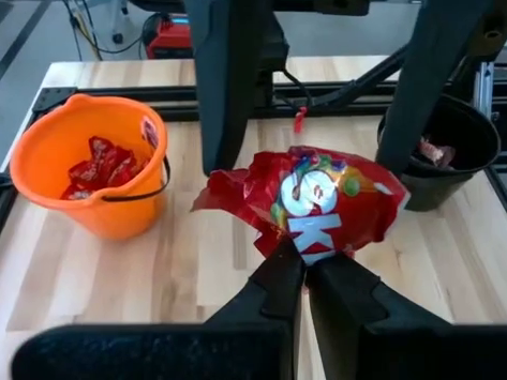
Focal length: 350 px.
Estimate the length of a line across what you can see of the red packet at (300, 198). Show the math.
Actual size ≈ 2.7 cm
Opposite edges: (294, 241), (309, 146)
Apparent size = sqrt((309 - 294)^2 + (241 - 146)^2) = 96 px
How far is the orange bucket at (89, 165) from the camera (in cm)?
41.8
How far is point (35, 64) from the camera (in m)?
2.129
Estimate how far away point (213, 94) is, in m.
0.100
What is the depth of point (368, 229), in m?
0.089
